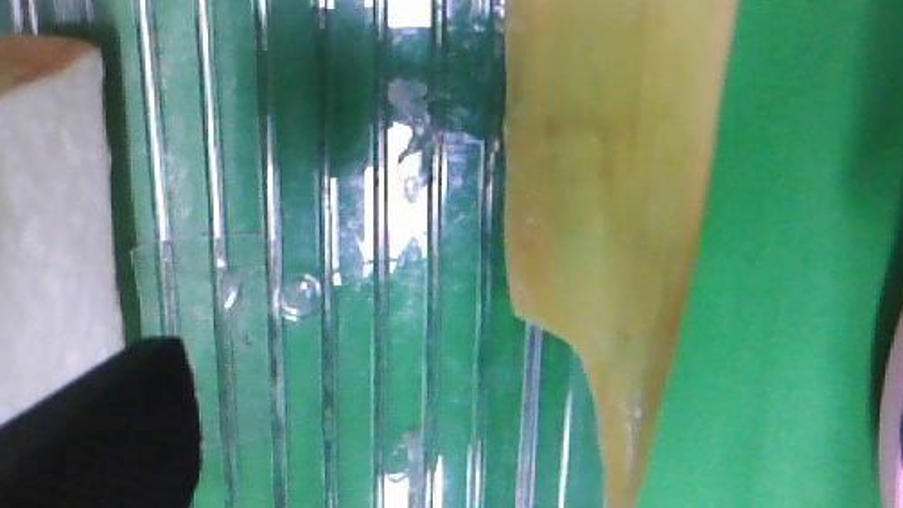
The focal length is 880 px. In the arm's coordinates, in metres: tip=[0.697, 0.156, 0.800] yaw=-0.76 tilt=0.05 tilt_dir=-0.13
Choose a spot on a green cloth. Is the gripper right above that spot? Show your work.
Green cloth: pixel (806, 130)
Spot straight below the gripper: (535, 219)
Gap right in the image ≈ 0.055 m
Gap up in the image ≈ 0.018 m
Image right, in the arm's axes = (cos(yaw), sin(yaw)) = (cos(-0.76), sin(-0.76)) = (0.725, -0.689)
Image up, in the arm's axes = (-sin(yaw), cos(yaw)) = (0.689, 0.725)
Move = gap right × image right + gap up × image up = 0.055 × (0.725, -0.689) + 0.018 × (0.689, 0.725) = (0.052, -0.025) m
Target = tip + move = (0.697, 0.156) + (0.052, -0.025) = (0.749, 0.131) m
Length of the move = √(0.052² + (-0.025)²) = 0.058 m
Lined up (within 0.02 m)? 0.058 ≥ 0.02, so no
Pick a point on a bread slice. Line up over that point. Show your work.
Bread slice: pixel (43, 219)
Spot straight below the gripper: (535, 219)
Gap right in the image ≈ -0.086 m
Gap up in the image ≈ 0.008 m
Image right, in the arm's axes = (cos(yaw), sin(yaw)) = (cos(-0.76), sin(-0.76)) = (0.725, -0.689)
Image up, in the arm's axes = (-sin(yaw), cos(yaw)) = (0.689, 0.725)
Move = gap right × image right + gap up × image up = -0.086 × (0.725, -0.689) + 0.008 × (0.689, 0.725) = (-0.057, 0.065) m
Target = tip + move = (0.697, 0.156) + (-0.057, 0.065) = (0.640, 0.221) m
Length of the move = √((-0.057)² + 0.065²) = 0.086 m
Already lined up (within 0.02 m)? 0.086 ≥ 0.02, so no
